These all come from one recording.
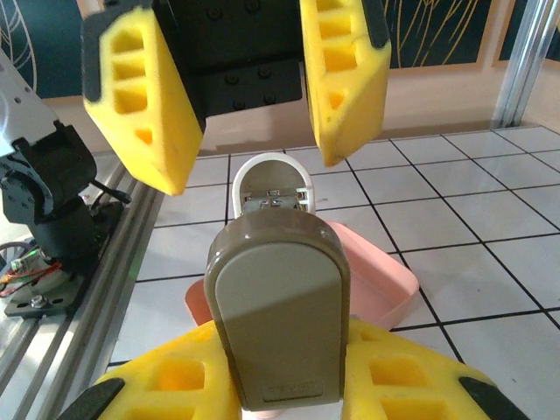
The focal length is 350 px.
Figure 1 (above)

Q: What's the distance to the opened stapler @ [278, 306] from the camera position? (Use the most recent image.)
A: 0.067 m
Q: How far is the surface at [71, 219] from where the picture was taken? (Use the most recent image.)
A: 0.380 m
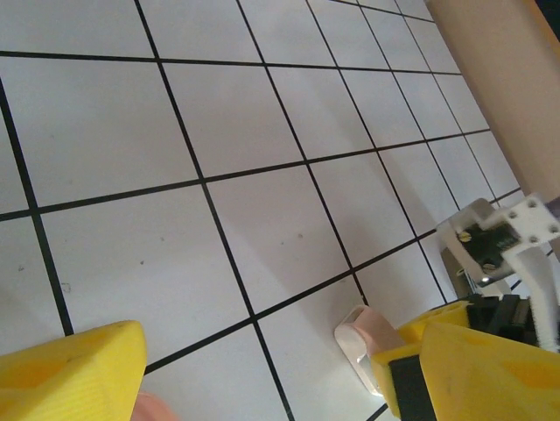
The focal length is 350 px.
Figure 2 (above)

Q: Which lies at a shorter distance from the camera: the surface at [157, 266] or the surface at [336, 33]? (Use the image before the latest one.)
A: The surface at [336, 33]
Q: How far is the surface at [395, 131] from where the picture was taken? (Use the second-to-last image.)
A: 0.726 m
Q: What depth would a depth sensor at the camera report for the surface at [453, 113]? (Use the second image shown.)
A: 0.487 m
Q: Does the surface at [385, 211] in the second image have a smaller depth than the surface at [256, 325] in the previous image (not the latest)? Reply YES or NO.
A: NO
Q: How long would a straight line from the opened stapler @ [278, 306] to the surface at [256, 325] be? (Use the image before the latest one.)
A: 0.007 m
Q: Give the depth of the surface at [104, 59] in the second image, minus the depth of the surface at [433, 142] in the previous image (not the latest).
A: -0.393 m
